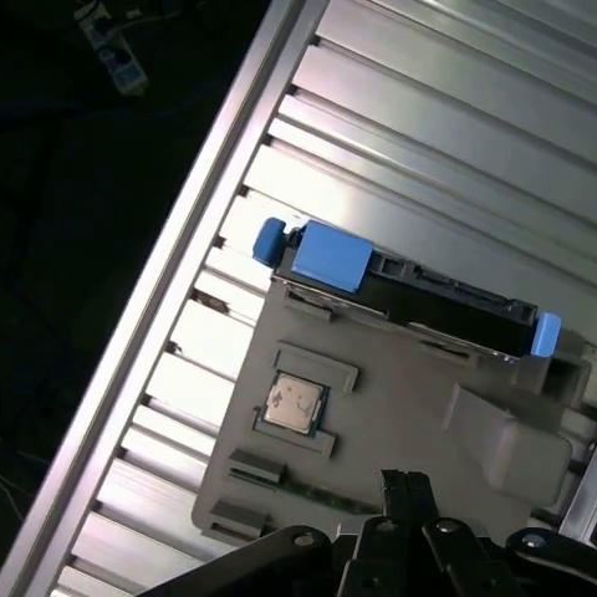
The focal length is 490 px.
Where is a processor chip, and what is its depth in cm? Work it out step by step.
Position in the image: (296, 401)
Opposite edges: (268, 395), (318, 412)
Size in pixels = √((318 - 268)² + (412 - 395)²) = 53 px
Real size ≈ 3.4 cm
Depth = focal length × real size / size in pixels = 490 × 3.4 / 53 = 31.4 cm
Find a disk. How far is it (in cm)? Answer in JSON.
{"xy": [453, 305], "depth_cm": 18.8}
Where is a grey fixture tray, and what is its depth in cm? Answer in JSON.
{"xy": [384, 423], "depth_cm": 33.2}
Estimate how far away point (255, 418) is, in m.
0.318
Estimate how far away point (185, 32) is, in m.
1.151
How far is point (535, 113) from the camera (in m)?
0.351
